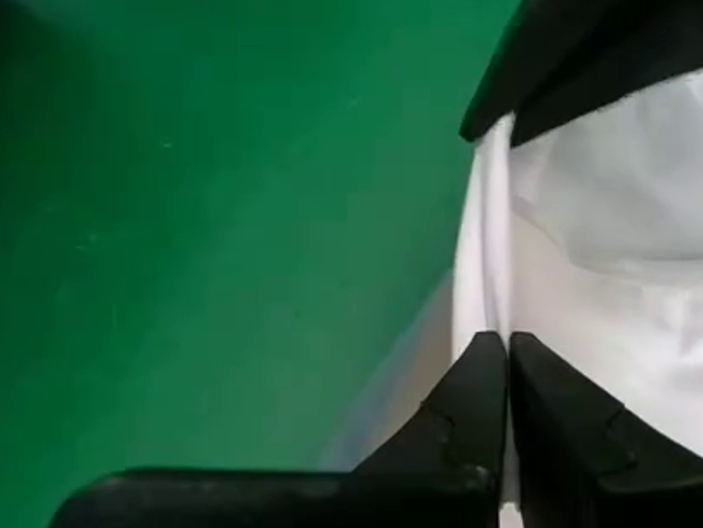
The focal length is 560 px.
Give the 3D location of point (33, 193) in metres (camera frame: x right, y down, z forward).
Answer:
(-0.142, -0.032, 0.277)

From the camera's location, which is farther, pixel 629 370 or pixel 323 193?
pixel 323 193

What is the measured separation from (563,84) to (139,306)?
0.202m

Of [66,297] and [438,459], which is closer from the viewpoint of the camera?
[438,459]

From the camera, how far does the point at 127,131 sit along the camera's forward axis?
0.286 metres

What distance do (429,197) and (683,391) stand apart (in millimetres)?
137

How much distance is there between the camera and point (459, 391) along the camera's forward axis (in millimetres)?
77

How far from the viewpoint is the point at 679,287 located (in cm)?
21.2

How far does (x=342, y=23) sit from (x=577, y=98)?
0.214 meters

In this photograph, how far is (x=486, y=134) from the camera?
0.129m

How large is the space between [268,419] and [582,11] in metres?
0.190

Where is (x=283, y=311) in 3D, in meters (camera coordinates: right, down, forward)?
(-0.028, 0.021, 0.249)

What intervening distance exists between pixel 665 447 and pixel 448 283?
0.623ft

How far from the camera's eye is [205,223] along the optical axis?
0.873 feet

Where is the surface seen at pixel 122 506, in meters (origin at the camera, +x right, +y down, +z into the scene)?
(-0.015, 0.016, 0.039)

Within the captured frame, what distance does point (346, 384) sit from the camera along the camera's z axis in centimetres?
23.7

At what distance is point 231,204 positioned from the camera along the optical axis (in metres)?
0.269

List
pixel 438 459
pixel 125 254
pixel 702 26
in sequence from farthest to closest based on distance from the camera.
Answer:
pixel 125 254 > pixel 702 26 > pixel 438 459

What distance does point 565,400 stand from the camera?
0.072 metres

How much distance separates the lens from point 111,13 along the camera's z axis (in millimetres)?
312

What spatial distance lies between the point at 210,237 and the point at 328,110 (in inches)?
3.32

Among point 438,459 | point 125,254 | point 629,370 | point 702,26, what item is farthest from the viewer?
point 125,254

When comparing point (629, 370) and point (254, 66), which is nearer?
point (629, 370)
